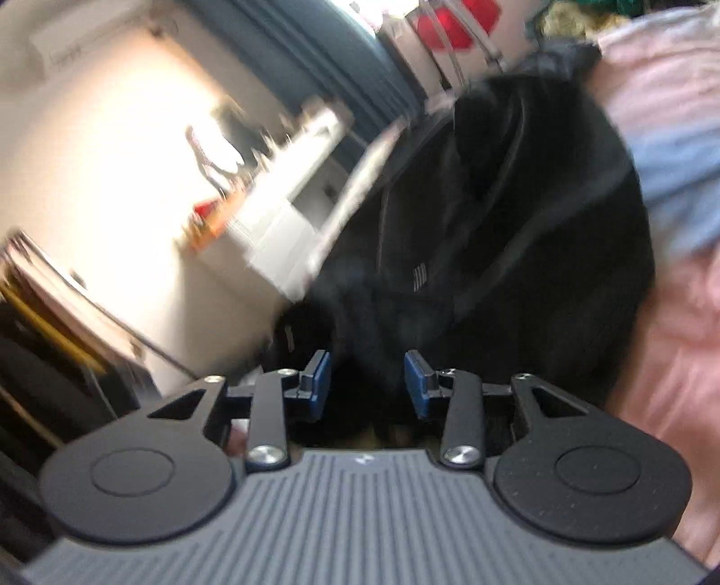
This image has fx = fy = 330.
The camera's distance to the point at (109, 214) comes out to 1.38 m.
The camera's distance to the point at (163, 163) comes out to 1.61 m.
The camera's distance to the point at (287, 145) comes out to 1.93 m.
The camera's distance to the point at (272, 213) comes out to 1.51 m.
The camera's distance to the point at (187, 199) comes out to 1.69 m.
